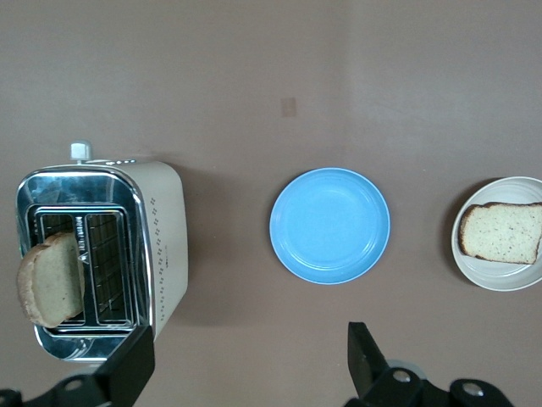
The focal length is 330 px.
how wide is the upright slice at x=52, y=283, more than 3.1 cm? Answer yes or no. Yes
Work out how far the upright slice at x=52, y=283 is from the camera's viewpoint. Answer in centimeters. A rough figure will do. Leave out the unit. 37
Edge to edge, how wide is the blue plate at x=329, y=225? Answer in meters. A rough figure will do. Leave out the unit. 0.20
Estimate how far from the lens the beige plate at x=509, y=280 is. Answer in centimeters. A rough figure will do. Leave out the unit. 56
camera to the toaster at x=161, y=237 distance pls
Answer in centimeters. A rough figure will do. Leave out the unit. 43
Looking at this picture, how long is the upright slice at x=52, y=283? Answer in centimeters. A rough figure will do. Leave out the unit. 10
